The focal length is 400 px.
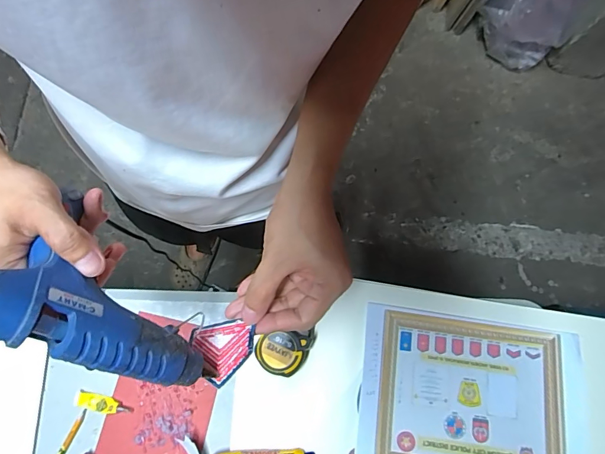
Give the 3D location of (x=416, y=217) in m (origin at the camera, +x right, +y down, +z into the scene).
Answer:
(0.385, -0.032, 1.409)

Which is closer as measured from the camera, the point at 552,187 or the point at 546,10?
the point at 546,10

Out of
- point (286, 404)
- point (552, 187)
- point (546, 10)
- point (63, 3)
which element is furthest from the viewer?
point (552, 187)

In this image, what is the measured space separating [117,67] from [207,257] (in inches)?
42.34

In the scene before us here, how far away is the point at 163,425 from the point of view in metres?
0.542

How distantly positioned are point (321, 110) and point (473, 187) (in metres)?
1.281

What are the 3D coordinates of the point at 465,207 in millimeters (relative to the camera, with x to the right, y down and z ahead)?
(556, -69, 1432)

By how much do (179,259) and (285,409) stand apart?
2.556 ft

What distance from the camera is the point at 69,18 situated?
0.211 metres

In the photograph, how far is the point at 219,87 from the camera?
289 mm

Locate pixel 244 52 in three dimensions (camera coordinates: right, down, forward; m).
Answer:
(-0.039, -0.116, 0.264)

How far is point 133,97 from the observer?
0.882 feet

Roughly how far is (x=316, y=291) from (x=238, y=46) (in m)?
0.184

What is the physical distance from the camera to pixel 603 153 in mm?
1564

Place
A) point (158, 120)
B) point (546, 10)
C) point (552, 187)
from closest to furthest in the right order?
1. point (158, 120)
2. point (546, 10)
3. point (552, 187)

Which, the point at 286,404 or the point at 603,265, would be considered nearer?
the point at 286,404

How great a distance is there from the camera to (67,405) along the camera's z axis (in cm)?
53.9

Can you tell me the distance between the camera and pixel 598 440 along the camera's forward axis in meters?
0.565

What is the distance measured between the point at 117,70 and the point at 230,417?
476 millimetres

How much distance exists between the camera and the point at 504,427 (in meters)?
0.569

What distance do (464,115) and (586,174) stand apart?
0.482m

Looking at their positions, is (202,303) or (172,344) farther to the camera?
(202,303)

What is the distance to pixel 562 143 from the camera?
62.73 inches
